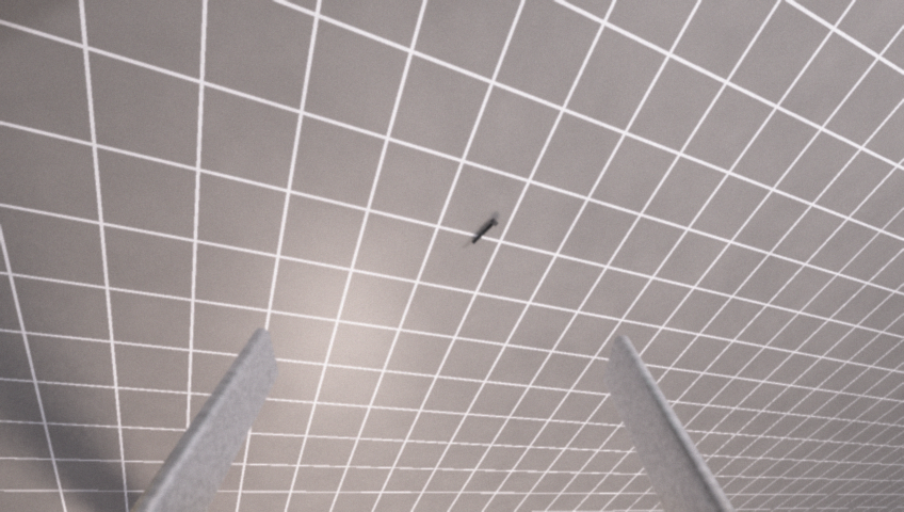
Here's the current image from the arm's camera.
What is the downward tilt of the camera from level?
55°
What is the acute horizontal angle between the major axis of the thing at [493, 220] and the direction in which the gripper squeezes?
47°
